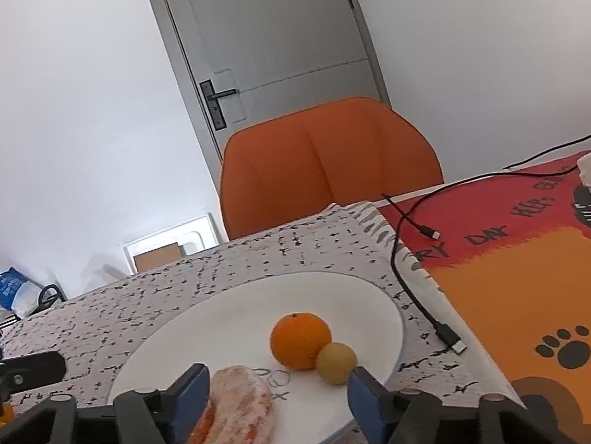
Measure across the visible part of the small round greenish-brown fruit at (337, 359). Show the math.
True size ≈ 2.7 cm
Edge pixels: (325, 381), (346, 344)
Size in pixels = √((346 − 325)² + (381 − 344)²) = 43 px
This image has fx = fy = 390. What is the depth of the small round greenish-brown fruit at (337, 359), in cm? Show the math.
Distance = focal length × true size ÷ size in pixels = 390 × 2.7 ÷ 43 = 24.5 cm
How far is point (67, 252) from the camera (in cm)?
182.4
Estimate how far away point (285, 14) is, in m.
1.44
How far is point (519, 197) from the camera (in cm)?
43.1
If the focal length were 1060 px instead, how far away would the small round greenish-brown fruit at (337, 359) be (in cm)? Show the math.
Distance = focal length × true size ÷ size in pixels = 1060 × 2.7 ÷ 43 = 66.6 cm
